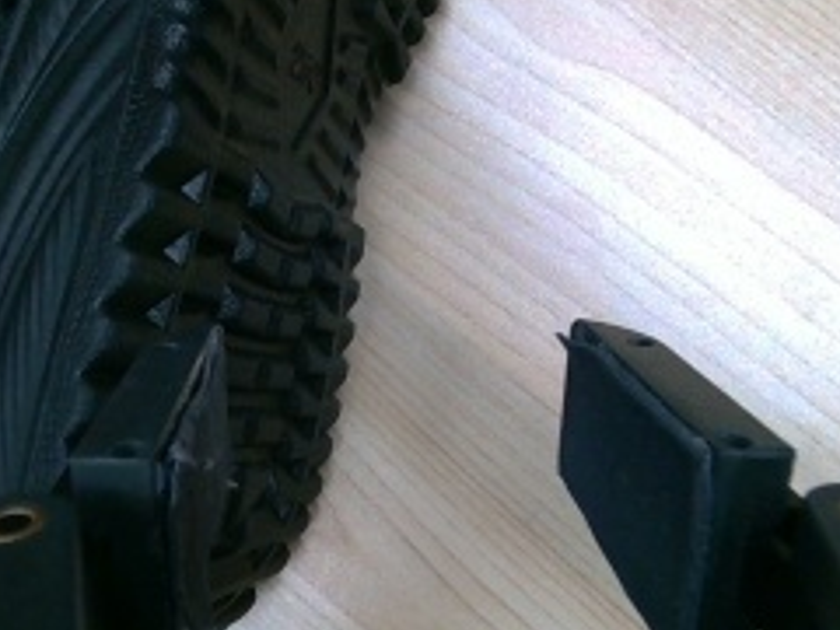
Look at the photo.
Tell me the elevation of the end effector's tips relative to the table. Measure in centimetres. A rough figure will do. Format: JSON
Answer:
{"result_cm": 7}
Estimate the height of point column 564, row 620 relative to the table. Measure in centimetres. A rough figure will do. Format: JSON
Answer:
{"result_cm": 0}
